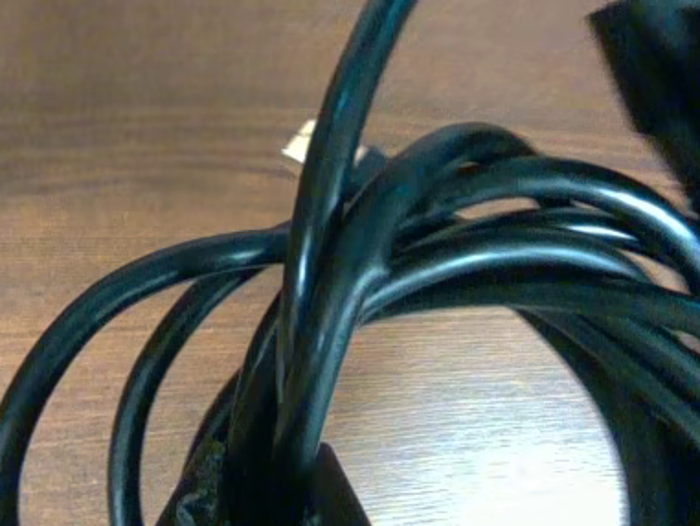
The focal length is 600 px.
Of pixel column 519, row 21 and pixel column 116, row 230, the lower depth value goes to pixel column 116, row 230.
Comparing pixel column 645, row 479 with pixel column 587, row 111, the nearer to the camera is pixel column 645, row 479.
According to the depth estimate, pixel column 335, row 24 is 310 millimetres from the camera.
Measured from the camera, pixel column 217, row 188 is 279 millimetres away.
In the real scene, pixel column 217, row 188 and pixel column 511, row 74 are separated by 181 millimetres, point to point.
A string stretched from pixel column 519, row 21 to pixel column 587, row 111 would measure 66 millimetres.
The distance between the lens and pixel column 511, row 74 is 348 millimetres.
